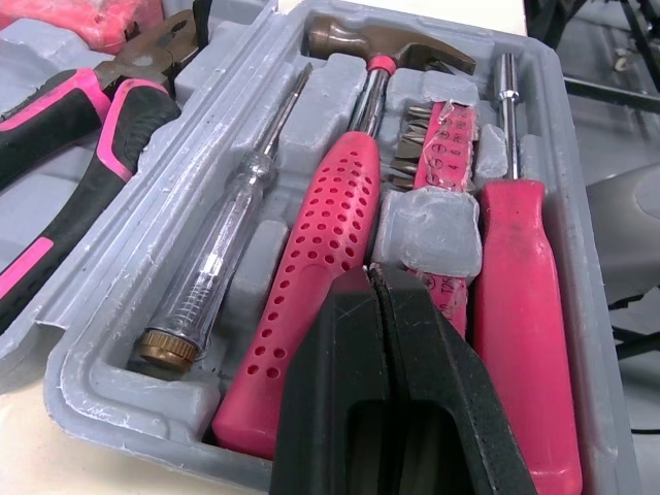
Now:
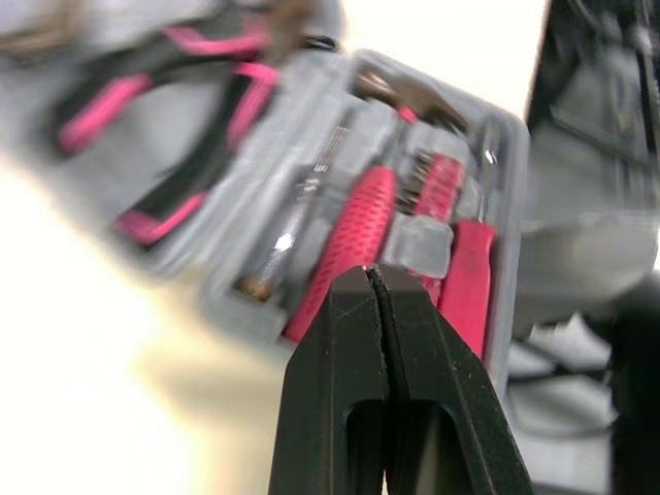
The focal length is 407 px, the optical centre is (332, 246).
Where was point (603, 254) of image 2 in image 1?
out of view
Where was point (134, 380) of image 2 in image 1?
out of view
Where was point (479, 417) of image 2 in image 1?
on the gripper
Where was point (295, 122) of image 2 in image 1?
[227, 96]
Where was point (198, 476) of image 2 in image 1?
out of view
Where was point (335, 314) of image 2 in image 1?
on the gripper
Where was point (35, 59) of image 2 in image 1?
out of view
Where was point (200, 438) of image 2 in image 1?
out of view
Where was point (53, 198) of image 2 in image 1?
out of view
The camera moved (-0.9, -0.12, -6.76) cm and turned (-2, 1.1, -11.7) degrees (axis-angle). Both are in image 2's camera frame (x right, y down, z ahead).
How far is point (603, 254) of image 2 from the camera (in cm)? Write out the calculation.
In image 1: out of view, so can't triangulate
Estimated depth ≈ 34.0 cm
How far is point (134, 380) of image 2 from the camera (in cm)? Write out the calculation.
In image 1: out of view, so can't triangulate
Estimated depth ≈ 13.8 cm
